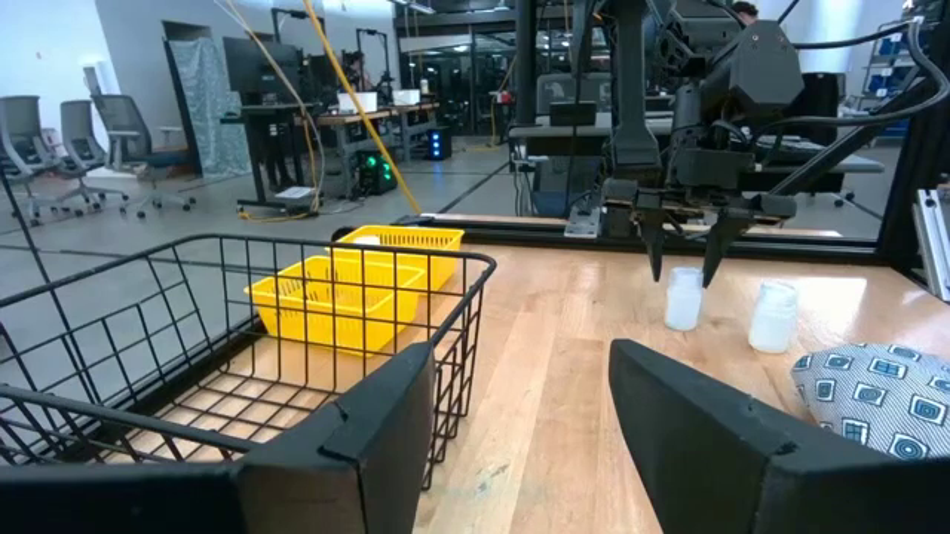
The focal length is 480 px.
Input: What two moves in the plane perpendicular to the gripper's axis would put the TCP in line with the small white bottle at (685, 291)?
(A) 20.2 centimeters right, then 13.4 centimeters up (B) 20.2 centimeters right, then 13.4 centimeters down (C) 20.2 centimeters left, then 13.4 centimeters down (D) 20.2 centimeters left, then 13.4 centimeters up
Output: B
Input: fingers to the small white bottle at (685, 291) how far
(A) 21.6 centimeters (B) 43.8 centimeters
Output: B
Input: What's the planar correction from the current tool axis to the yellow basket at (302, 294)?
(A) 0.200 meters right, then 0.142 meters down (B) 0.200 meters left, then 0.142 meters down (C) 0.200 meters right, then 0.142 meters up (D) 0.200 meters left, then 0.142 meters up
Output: B
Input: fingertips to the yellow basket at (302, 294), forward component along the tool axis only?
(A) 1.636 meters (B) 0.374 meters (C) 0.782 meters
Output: B
